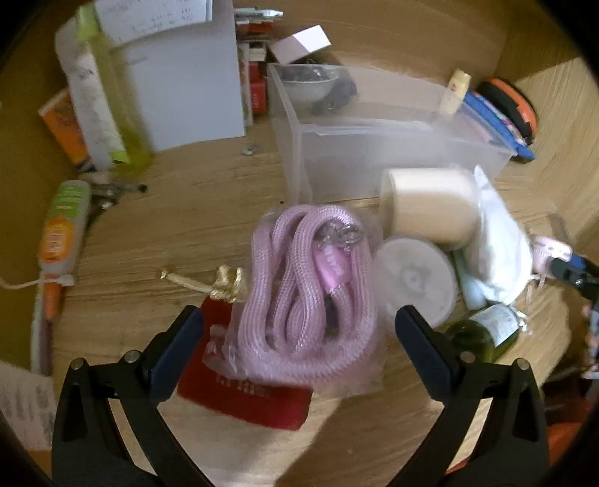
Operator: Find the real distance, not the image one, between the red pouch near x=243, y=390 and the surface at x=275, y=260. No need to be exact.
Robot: 8 cm.
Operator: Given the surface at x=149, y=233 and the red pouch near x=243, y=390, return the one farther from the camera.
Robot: The surface at x=149, y=233.
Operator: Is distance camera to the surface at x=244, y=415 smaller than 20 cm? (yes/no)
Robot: Yes.
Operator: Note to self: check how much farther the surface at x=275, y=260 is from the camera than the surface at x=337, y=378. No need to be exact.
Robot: 4 cm.
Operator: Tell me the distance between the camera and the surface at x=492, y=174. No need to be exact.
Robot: 19 cm.
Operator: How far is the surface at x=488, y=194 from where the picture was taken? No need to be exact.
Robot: 13 cm.
